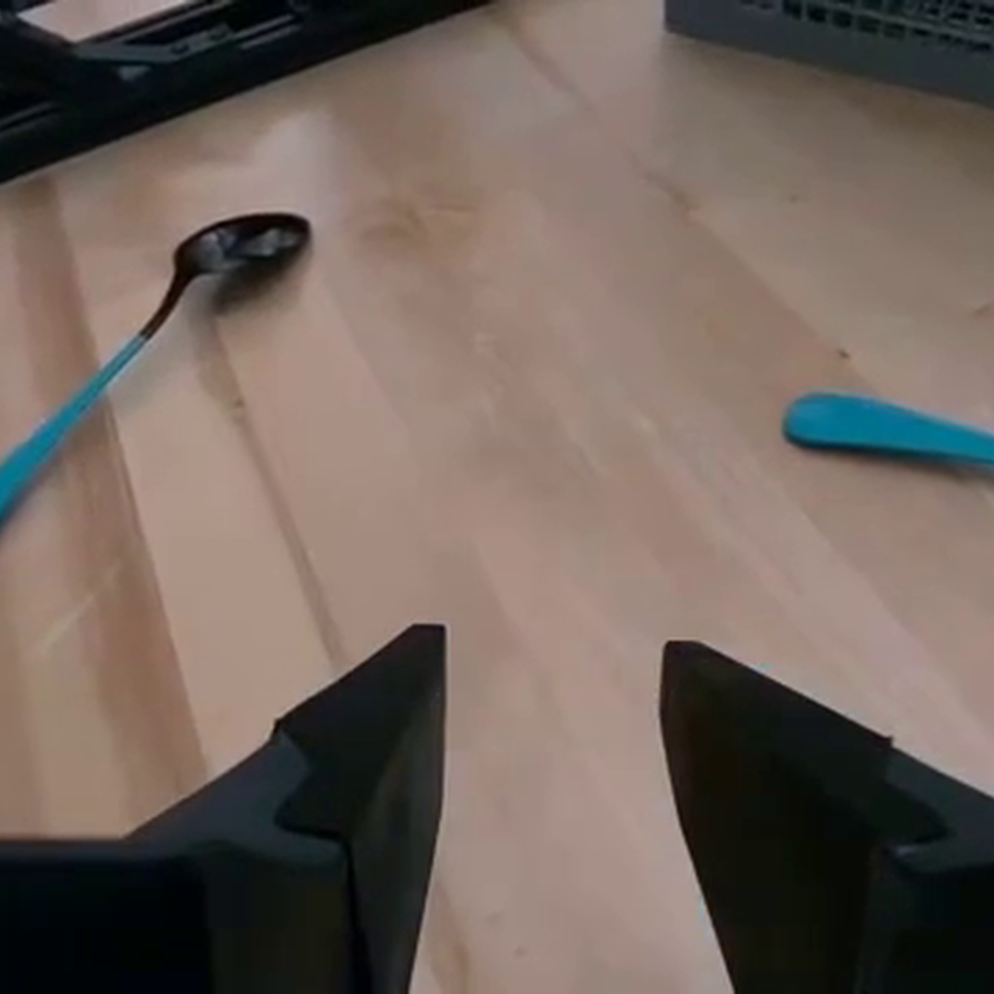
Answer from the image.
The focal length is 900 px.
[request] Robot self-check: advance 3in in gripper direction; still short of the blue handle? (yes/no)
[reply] yes
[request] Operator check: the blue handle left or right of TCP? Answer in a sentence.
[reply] For the blue handle, it's right.
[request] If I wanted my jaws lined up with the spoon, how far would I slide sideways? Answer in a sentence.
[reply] It comes to 6.1in to the left.
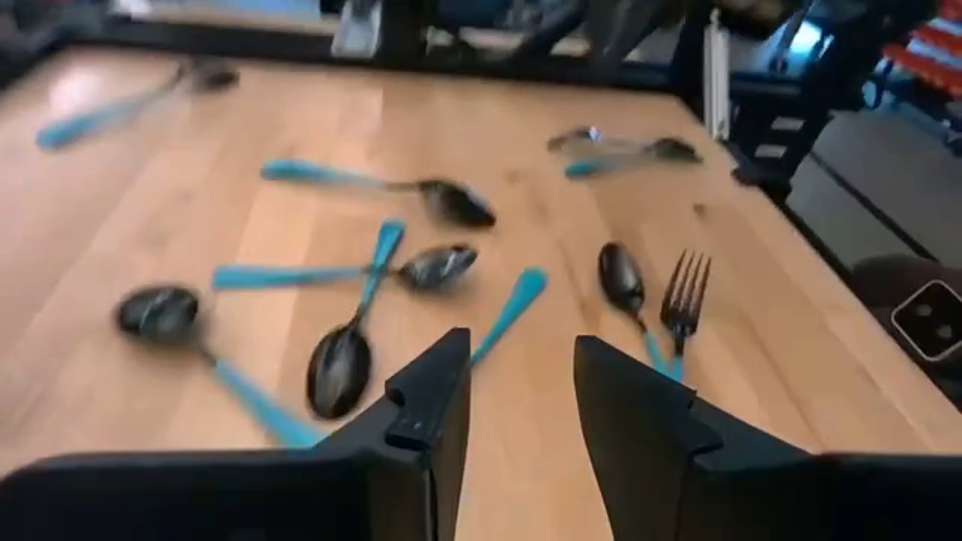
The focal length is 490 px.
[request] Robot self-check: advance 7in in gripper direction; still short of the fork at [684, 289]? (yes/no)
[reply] yes
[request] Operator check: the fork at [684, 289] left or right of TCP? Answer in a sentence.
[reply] For the fork at [684, 289], it's right.
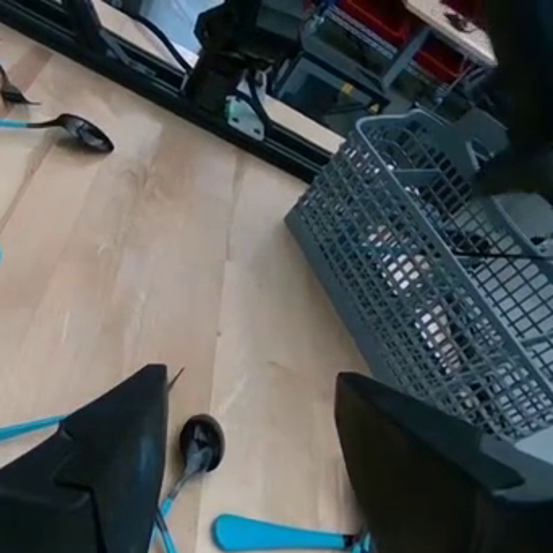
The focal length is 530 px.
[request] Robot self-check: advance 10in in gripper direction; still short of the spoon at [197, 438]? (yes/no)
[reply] no
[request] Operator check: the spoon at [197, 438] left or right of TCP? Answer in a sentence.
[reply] For the spoon at [197, 438], it's left.
